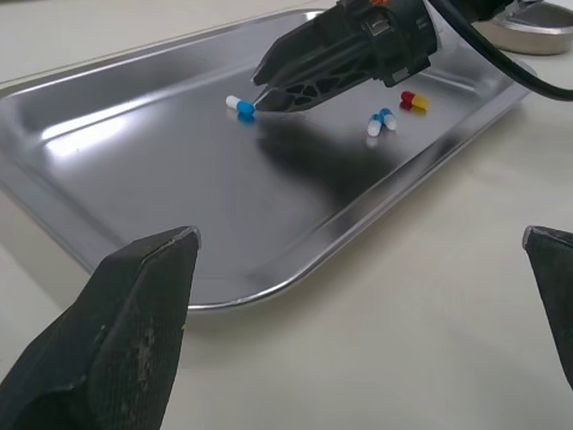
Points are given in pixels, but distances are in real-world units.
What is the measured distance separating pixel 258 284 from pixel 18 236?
0.115m

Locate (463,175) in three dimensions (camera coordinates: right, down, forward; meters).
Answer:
(0.093, -0.021, 0.241)

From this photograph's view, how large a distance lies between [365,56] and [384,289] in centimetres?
12.7

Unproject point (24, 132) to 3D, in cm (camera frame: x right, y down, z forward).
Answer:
(-13.7, -4.4, 25.6)

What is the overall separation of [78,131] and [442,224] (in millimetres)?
207

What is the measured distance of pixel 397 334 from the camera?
16.2 cm

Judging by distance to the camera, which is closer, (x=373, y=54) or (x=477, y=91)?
(x=373, y=54)

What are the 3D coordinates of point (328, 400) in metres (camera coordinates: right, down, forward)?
(0.013, 0.055, 0.143)

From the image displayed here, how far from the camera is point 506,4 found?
243 millimetres

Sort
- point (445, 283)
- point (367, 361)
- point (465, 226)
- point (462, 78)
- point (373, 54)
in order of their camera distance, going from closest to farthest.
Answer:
point (367, 361) → point (445, 283) → point (465, 226) → point (373, 54) → point (462, 78)

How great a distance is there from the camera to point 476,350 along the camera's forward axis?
0.157m

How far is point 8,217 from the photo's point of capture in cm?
21.3

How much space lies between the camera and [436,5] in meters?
0.202

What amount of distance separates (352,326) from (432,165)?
89mm

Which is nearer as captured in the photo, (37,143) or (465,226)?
(465,226)

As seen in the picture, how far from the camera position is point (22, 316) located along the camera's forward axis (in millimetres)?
167

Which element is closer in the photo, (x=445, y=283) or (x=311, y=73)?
(x=445, y=283)

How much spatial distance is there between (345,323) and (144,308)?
10.4cm

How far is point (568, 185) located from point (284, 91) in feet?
0.534

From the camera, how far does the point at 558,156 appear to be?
0.846 ft

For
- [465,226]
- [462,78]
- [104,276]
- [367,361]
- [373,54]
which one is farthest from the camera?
[462,78]

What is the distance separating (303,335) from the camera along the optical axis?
0.161m

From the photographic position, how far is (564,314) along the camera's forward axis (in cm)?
8.4
